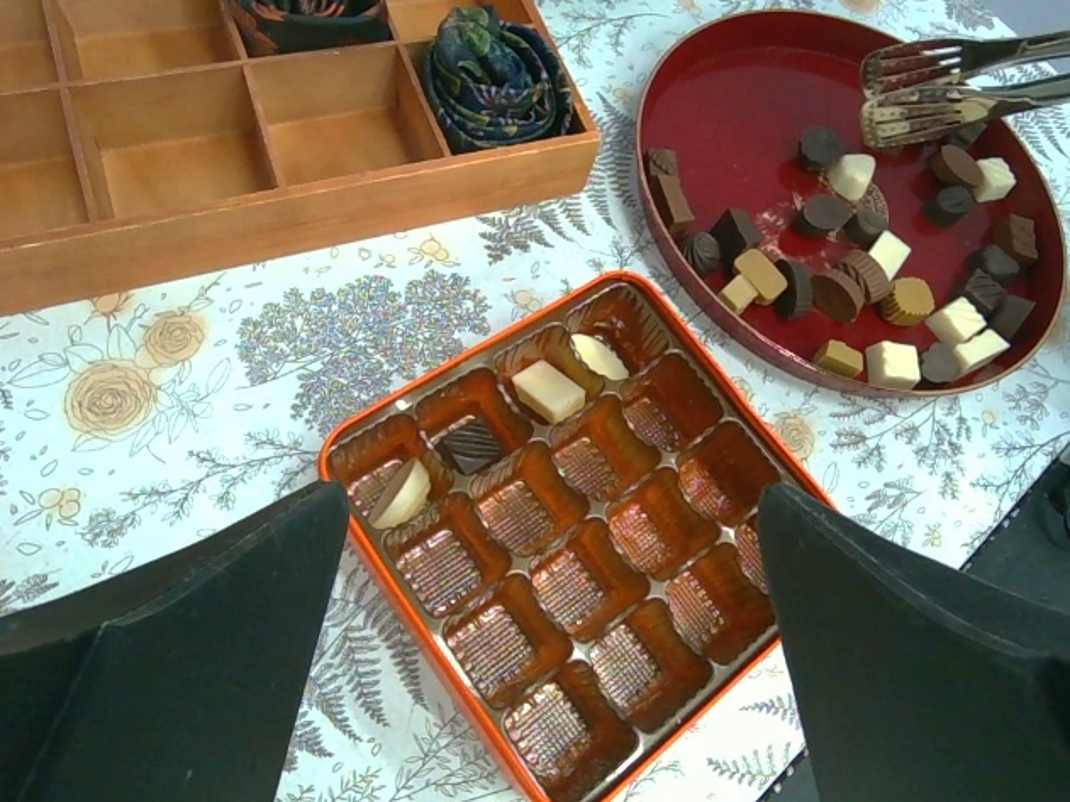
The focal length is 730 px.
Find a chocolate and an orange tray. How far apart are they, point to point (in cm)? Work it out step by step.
Chocolate: pixel (821, 217), depth: about 45.6 cm
Orange tray: pixel (572, 572), depth: about 34.3 cm
Gap across the image: about 25.1 cm
Depth gap = 45.6 - 34.3 = 11.3 cm
Total distance = sqrt(gap across the image^2 + depth gap^2) = sqrt(25.1^2 + 11.3^2) = 27.5 cm
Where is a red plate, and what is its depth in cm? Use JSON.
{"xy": [757, 80], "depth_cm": 52.0}
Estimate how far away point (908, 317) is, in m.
0.445
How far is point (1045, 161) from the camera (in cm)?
55.6
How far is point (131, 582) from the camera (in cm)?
9.1
